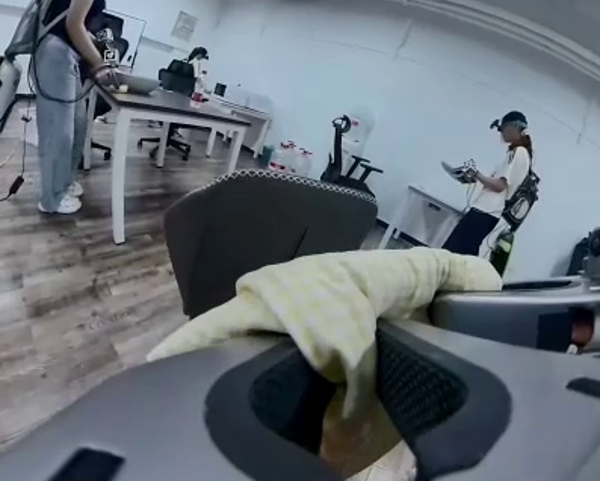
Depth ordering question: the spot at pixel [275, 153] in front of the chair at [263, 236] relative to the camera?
no
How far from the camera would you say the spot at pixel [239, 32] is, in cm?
about 333.5cm
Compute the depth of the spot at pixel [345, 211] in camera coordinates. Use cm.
about 38.8cm
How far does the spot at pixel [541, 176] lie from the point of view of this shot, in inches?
about 59.1in
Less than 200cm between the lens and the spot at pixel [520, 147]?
yes
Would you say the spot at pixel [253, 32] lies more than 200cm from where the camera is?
yes
